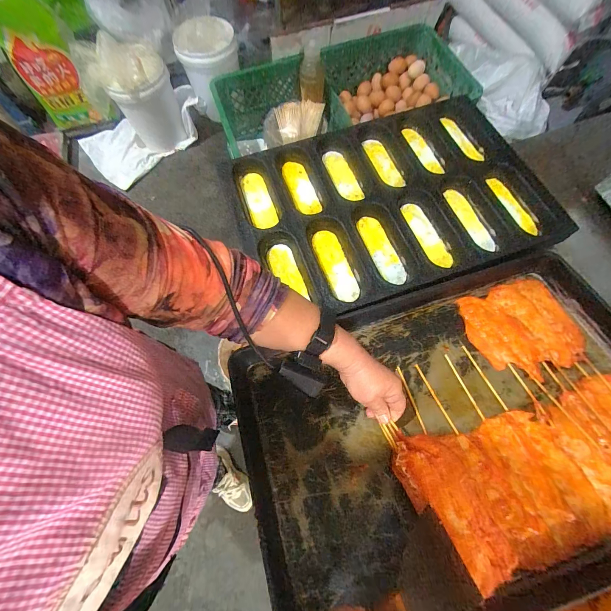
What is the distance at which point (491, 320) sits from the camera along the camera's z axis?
1.681 ft

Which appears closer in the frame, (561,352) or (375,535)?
(375,535)

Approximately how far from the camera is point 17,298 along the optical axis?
0.148 m

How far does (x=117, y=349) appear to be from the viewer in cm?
21.0

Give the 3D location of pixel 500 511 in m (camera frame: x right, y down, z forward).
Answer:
(0.252, 0.266, 0.379)

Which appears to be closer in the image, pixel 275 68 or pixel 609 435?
pixel 609 435

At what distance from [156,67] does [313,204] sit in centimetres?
131.9

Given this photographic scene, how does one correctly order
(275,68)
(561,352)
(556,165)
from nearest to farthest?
(561,352)
(556,165)
(275,68)

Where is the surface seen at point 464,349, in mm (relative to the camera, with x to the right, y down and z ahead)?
(272, 76, 502)

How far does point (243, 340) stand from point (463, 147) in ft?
2.329

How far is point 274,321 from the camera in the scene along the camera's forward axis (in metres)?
0.333

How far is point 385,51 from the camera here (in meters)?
0.920

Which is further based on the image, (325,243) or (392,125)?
(392,125)

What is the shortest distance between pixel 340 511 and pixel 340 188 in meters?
0.580

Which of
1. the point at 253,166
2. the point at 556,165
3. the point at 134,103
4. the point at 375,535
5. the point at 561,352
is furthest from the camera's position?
the point at 134,103

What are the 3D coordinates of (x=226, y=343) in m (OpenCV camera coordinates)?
(-0.277, 0.133, 1.030)

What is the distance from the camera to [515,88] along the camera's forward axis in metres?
1.002

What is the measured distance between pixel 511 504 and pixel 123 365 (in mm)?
485

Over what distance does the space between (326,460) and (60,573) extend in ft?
1.090

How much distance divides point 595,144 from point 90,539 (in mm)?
1163

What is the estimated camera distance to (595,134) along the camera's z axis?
0.747m

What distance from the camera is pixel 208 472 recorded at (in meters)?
0.533

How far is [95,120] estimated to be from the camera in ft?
4.821
